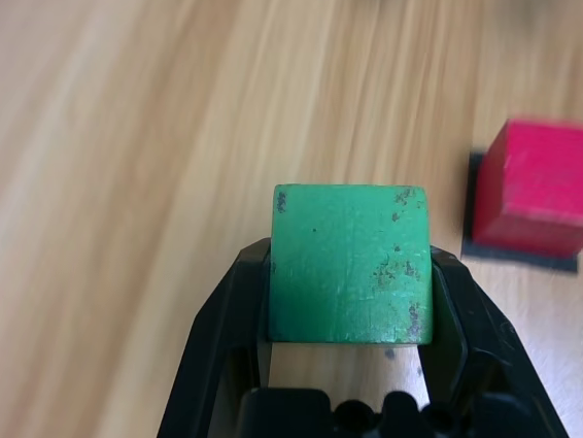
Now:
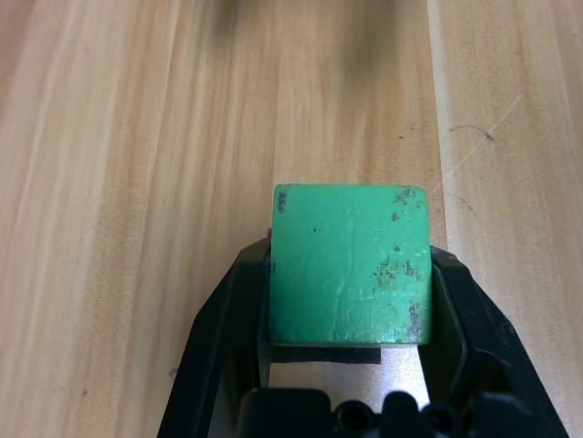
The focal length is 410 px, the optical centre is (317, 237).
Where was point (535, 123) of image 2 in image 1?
out of view
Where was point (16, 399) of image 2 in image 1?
[221, 247]
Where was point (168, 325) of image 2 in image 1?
hidden
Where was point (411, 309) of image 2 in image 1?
moved
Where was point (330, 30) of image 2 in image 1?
out of view
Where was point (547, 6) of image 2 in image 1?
out of view
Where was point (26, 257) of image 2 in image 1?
[234, 132]
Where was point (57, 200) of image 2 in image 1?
[263, 88]
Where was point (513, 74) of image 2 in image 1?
out of view
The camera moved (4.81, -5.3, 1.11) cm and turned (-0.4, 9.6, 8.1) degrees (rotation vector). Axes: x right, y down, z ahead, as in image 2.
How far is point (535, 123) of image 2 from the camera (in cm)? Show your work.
Same point in image 1: out of view, so can't triangulate
Depth: about 19.9 cm
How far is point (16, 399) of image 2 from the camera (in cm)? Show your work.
Same point in image 1: (221, 247)
Lens distortion: small
With the camera's turn undone = (221, 247) rotated by (0.4, -9.6, -8.1) degrees = (147, 264)
Disparity in y = 264 - 399 = -135 px
Pixels from centre = 264 - 237 = 27 px
Depth = (focal length * move down - pixels from centre * move ahead) / disparity = (410 * (-5.3) - 27 * 1.11) / (-135) = (-2173 - 29.97) / (-135) = -2202.97 / (-135) = 16.3 cm
